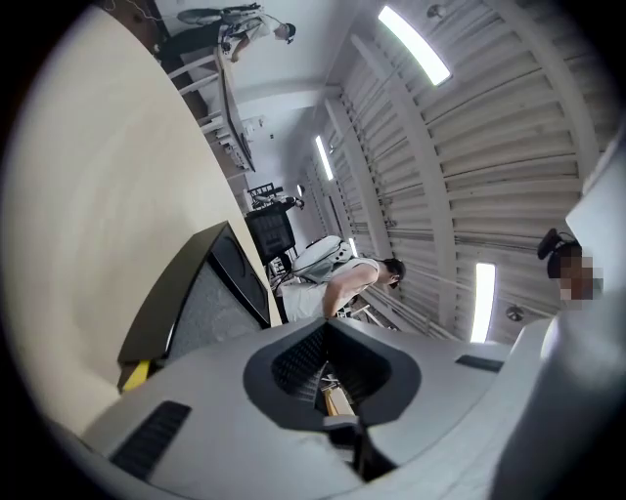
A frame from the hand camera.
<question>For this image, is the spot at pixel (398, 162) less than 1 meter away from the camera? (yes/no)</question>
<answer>No</answer>
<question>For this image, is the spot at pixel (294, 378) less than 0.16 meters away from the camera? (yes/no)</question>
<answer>Yes</answer>
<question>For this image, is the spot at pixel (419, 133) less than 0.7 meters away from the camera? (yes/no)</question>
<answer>No</answer>
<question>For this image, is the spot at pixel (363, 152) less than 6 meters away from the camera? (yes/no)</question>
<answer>Yes</answer>
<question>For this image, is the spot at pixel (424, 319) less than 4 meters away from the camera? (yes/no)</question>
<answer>Yes</answer>
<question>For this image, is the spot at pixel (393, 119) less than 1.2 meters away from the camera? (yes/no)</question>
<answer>No</answer>
